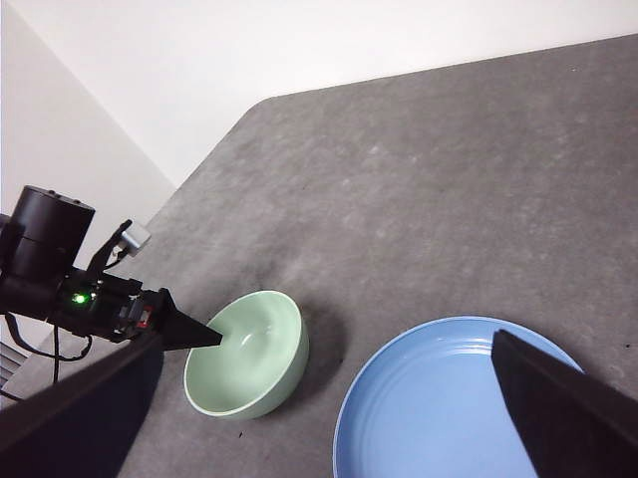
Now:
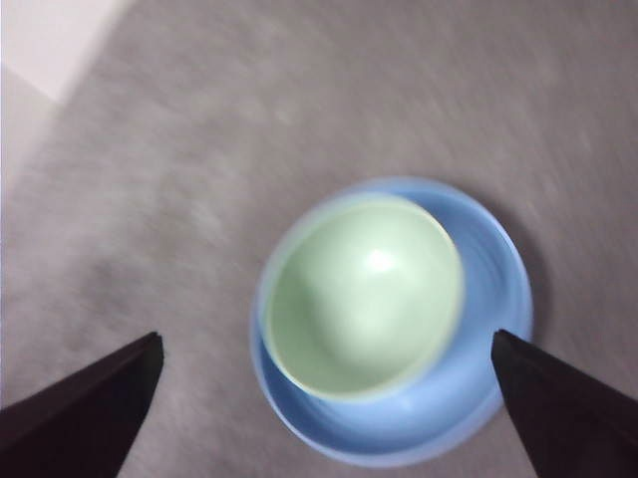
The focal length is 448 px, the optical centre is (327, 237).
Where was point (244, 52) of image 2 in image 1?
[349, 168]
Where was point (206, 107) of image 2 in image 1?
[307, 208]
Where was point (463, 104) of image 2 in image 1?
[553, 251]
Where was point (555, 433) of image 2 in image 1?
on the gripper
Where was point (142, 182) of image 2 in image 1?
[237, 264]
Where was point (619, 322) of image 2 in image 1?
out of view
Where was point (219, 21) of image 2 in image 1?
[330, 138]
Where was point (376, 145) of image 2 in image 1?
[464, 273]
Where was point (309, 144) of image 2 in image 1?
[399, 260]
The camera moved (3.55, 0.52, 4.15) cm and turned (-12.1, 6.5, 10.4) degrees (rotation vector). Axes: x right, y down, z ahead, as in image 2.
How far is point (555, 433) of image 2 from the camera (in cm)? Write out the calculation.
Same point in image 1: it moves with the camera, so can't triangulate
Depth ~ 9.3 cm
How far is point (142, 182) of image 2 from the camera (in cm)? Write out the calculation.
Same point in image 1: (237, 264)
Lens distortion: small
With the camera's turn undone = (237, 264) rotated by (12.1, -6.5, -10.4) degrees = (180, 190)
Shift in x = 180 - 142 = 38 px
Pixels from centre = 180 - 327 = -147 px
Depth = (focal length * move right - pixels from centre * move ahead) / shift = (448 * 3.55 - (-147) * 4.15) / 38 = (1590.4 - (-610.05)) / 38 = 2200.45 / 38 = 57.9 cm
